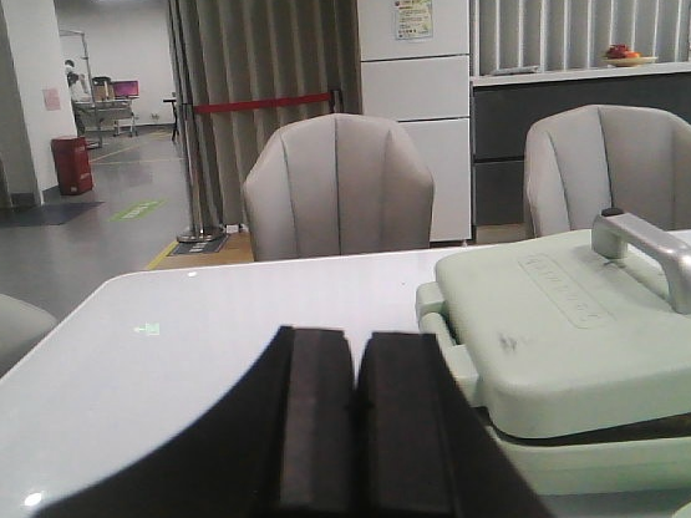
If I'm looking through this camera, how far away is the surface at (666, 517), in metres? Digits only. 0.376
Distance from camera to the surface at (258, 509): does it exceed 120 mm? no
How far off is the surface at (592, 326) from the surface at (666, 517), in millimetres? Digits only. 120
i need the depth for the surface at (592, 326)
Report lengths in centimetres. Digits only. 39.6
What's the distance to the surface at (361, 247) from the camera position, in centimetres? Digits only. 166.6
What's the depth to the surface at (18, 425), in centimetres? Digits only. 54.9
